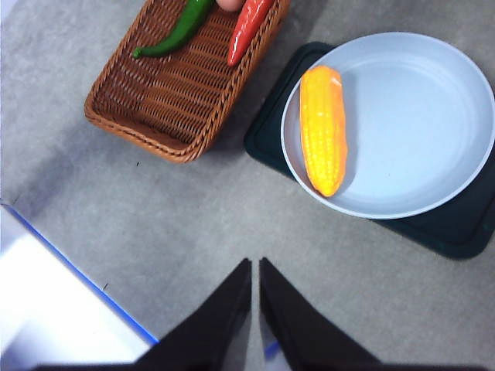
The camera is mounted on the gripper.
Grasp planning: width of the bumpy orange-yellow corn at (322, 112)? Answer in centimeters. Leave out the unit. 4.4
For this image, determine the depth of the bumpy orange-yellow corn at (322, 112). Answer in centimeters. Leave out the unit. 34.6
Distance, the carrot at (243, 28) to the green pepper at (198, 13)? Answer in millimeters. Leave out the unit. 94
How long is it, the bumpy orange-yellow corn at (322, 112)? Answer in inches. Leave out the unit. 5.3
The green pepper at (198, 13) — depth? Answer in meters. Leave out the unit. 0.464
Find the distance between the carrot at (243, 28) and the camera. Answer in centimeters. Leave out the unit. 40.8
